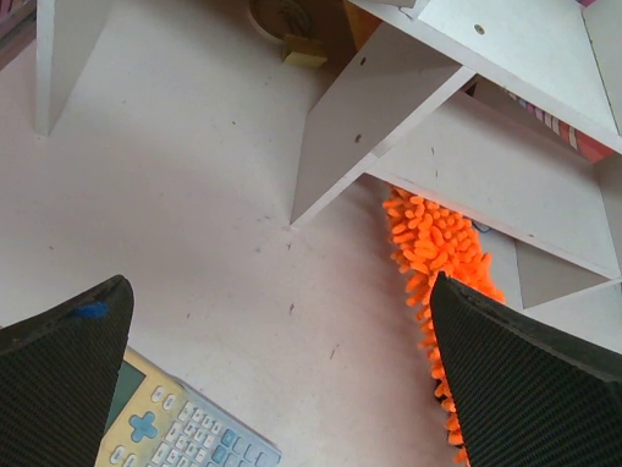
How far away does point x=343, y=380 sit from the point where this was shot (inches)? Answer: Its depth is about 17.3 inches.
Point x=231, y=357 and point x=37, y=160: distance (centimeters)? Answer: Just about 23.0 centimeters.
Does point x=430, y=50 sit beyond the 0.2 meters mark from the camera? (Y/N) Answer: Y.
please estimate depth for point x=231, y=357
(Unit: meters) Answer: It's roughly 0.398 meters from the lens.
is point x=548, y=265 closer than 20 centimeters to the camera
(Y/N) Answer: N.
